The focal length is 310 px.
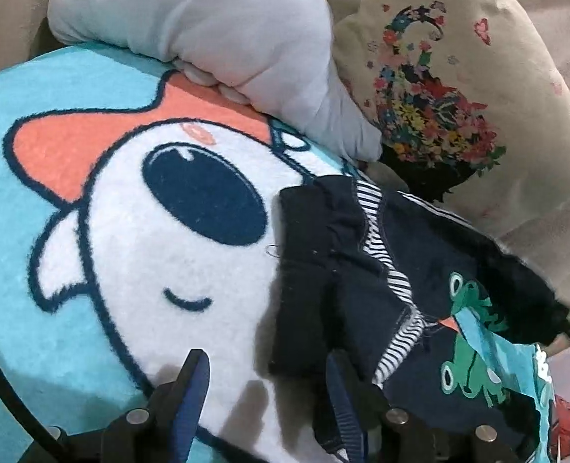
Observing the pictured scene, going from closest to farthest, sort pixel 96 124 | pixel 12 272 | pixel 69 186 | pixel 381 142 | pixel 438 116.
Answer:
1. pixel 12 272
2. pixel 69 186
3. pixel 96 124
4. pixel 438 116
5. pixel 381 142

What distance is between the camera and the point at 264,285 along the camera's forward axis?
7.45 inches

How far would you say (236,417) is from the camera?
0.421 ft

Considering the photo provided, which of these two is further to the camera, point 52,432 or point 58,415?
point 58,415

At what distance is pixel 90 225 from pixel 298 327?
129 millimetres

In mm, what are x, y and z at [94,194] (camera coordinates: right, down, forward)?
(-113, -26, 159)

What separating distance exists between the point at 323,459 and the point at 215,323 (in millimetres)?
99

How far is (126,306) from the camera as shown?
13.3 centimetres

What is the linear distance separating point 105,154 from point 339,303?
0.181m

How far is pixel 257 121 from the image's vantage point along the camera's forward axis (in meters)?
0.322

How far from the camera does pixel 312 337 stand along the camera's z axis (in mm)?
158

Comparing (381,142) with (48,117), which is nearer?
(48,117)

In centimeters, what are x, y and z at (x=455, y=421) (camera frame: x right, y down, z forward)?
(15.0, 15.5, 19.6)

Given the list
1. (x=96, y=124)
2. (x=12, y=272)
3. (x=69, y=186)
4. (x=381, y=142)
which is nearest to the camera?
(x=12, y=272)

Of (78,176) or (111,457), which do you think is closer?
(111,457)

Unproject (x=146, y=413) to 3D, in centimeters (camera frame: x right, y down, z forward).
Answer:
(-3.7, 4.8, 6.6)

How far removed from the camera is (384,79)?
0.930 ft

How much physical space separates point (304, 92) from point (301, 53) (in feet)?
0.141

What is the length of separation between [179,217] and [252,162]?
0.105 m

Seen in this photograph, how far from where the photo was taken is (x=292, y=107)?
31.2 cm

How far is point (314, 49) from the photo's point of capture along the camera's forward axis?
0.875ft

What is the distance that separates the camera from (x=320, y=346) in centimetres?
15.4

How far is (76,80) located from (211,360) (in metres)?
0.270
